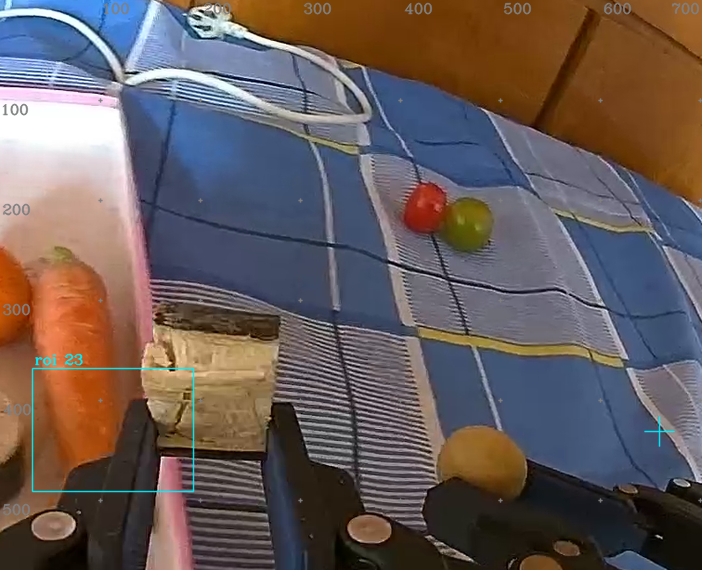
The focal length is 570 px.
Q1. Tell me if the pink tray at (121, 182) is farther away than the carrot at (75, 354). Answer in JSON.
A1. {"value": true}

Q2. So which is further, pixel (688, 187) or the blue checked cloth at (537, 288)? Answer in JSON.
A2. {"value": "pixel (688, 187)"}

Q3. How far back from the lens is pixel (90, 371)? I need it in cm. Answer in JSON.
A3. {"value_cm": 16.7}

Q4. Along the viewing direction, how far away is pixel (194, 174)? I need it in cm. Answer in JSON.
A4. {"value_cm": 30.5}

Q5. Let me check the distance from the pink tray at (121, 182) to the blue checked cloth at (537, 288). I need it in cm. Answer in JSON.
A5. {"value_cm": 26.2}

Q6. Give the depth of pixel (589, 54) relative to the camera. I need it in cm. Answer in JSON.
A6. {"value_cm": 55.9}

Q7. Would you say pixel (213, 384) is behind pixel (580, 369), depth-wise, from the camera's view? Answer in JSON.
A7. {"value": false}

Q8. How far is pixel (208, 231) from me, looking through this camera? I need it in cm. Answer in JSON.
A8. {"value_cm": 28.0}

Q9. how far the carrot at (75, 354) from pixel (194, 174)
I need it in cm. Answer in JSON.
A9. {"value_cm": 16.1}

